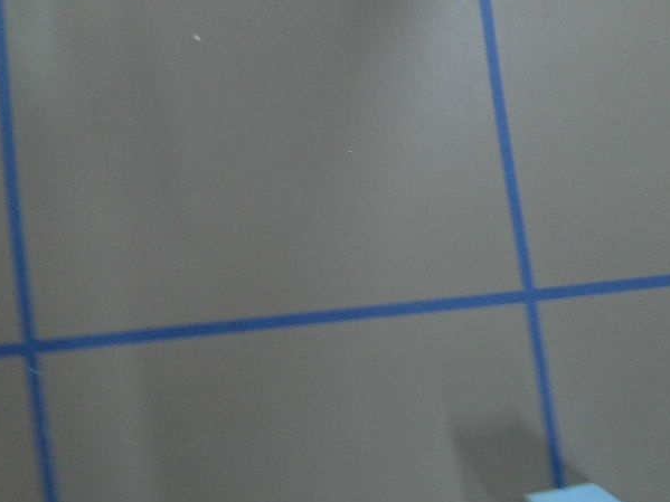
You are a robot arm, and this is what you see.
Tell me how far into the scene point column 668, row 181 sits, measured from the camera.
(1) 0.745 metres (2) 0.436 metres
2
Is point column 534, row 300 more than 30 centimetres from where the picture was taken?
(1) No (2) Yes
2
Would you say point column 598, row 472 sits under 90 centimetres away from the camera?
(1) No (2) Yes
2
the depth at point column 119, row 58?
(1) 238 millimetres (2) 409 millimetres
2
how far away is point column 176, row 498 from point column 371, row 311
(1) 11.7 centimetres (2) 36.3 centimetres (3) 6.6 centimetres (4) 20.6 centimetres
4
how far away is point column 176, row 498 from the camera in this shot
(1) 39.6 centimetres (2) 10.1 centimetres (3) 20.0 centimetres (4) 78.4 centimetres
1
